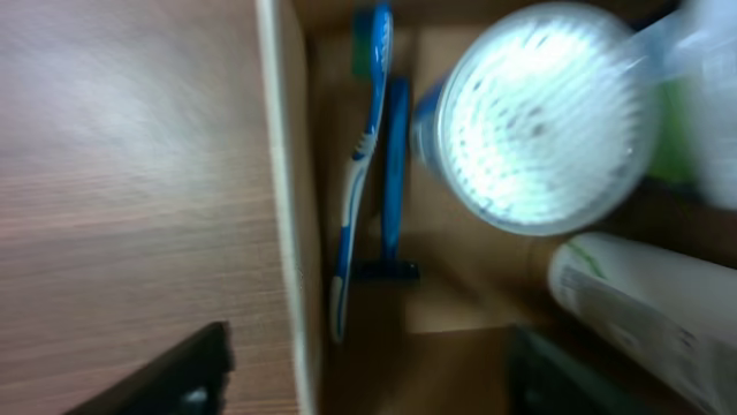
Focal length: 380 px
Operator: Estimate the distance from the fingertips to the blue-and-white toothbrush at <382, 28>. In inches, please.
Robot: The blue-and-white toothbrush at <382, 28> is 6.8 in away.
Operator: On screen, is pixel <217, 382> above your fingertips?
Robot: No.
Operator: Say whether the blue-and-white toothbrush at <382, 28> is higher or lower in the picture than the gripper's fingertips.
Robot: In the picture, the blue-and-white toothbrush at <382, 28> appears higher than the gripper's fingertips.
